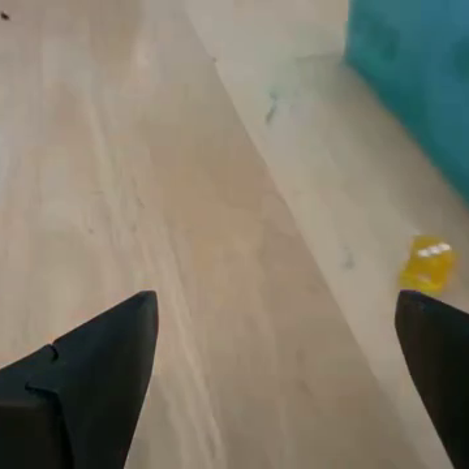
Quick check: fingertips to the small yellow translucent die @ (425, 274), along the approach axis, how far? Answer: Roughly 3.4 cm
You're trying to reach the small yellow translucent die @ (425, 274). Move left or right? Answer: Right
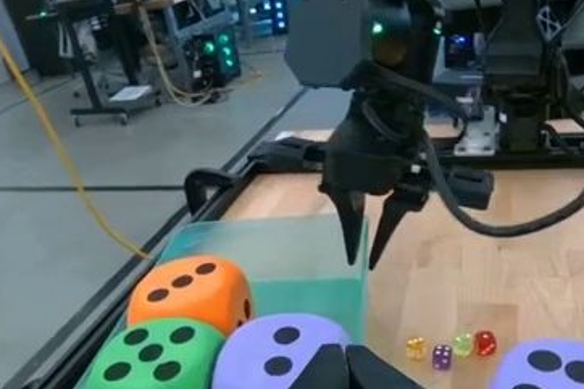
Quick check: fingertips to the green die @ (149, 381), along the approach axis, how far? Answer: Roughly 17.1 cm
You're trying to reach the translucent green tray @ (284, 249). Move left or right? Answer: Left
